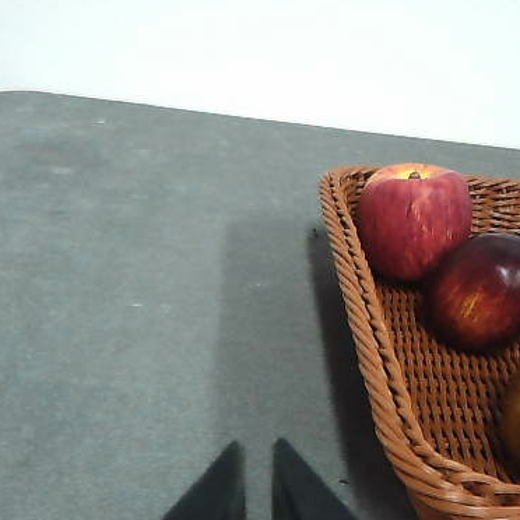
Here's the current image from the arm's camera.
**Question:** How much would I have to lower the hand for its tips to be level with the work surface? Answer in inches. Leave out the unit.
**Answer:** 4.4

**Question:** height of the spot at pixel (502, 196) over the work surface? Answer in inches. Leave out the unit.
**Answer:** 2.1

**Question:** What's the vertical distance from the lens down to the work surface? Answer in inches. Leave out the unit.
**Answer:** 8.0

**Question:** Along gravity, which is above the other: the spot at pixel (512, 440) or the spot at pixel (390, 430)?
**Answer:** spot at pixel (390, 430)

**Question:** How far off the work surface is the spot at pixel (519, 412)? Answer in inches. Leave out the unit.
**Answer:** 1.4

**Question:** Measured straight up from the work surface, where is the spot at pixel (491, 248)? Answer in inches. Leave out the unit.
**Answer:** 2.6

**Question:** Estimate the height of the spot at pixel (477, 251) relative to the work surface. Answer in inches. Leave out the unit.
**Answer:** 2.5

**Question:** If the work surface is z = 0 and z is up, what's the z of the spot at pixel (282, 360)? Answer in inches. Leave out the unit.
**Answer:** 0.0

